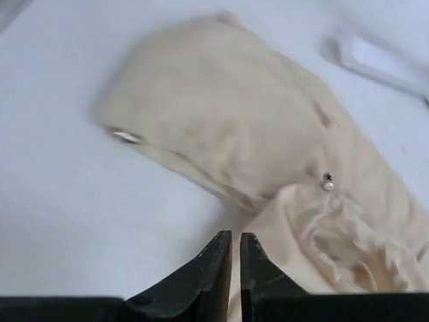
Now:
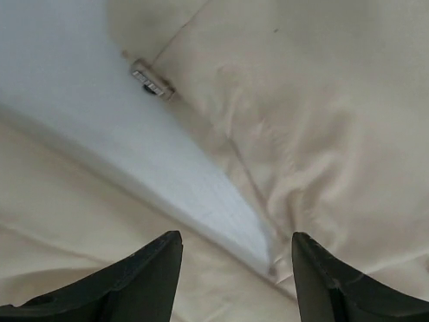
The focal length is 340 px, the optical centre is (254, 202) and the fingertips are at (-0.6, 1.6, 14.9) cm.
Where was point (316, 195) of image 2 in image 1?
[236, 159]
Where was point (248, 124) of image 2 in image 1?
[184, 142]
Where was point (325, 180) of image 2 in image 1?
[236, 150]
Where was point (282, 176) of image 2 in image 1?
[213, 158]
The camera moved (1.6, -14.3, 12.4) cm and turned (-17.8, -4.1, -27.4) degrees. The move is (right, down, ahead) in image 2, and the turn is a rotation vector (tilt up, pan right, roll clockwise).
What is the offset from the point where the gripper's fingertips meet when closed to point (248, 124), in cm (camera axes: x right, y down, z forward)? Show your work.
Same point in image 1: (184, 142)
Lens distortion: small
Corrected for the turn = (184, 142) rotated by (17.8, 4.1, 27.4) degrees = (267, 4)
Parallax in y = 4 - 124 = -120 px
Pixels from centre = 4 - 202 = -198 px
Depth = (focal length · move down - pixels from centre · move ahead) / parallax = (340 · (-14.3) - (-198) · 12.4) / (-120) = (-4862 - (-2455.2)) / (-120) = -2406.8 / (-120) = 20.1 cm
Right of the camera = (x - centre x) · depth / focal length = (248 - 254) · 20.1 / 340 = -0.4 cm
Down from the camera = (y - centre y) · depth / focal length = (124 - 202) · 20.1 / 340 = -4.6 cm
From the fingertips = (right, down, depth) - fingertips = (-0.4, -4.6, 20.1) - (-0.6, 1.6, 14.9) = (0.2, -6.2, 5.2) cm
Is that point where the fingertips would close? no
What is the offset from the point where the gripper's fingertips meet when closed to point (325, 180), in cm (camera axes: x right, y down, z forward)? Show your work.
Same point in image 1: (236, 150)
Lens distortion: small
Corrected for the turn = (236, 150) rotated by (17.8, 4.1, 27.4) degrees = (314, 40)
Parallax in y = 40 - 180 = -140 px
Pixels from centre = 40 - 202 = -162 px
Depth = (focal length · move down - pixels from centre · move ahead) / parallax = (340 · (-14.3) - (-162) · 12.4) / (-140) = (-4862 - (-2008.8)) / (-140) = -2853.2 / (-140) = 20.4 cm
Right of the camera = (x - centre x) · depth / focal length = (325 - 254) · 20.4 / 340 = 4.3 cm
Down from the camera = (y - centre y) · depth / focal length = (180 - 202) · 20.4 / 340 = -1.3 cm
From the fingertips = (right, down, depth) - fingertips = (4.3, -1.3, 20.4) - (-0.6, 1.6, 14.9) = (4.9, -2.9, 5.5) cm
Is that point where the fingertips would close? no
